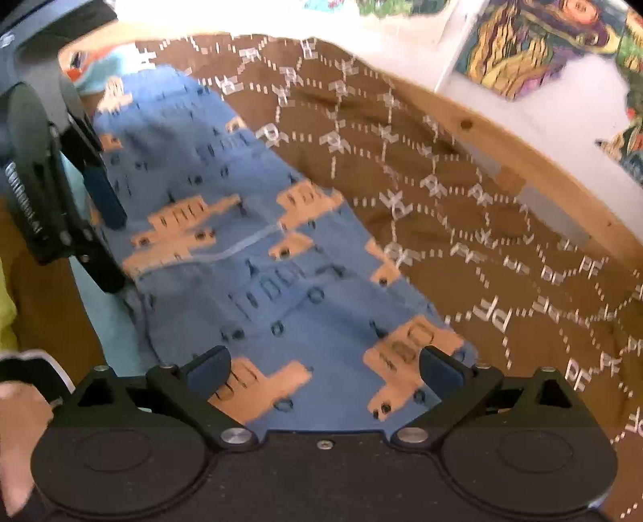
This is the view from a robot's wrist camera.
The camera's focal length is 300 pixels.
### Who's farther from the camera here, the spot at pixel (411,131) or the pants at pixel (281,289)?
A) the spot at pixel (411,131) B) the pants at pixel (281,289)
A

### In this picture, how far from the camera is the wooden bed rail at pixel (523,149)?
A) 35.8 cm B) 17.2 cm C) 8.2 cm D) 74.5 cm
A

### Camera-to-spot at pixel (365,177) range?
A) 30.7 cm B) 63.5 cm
A

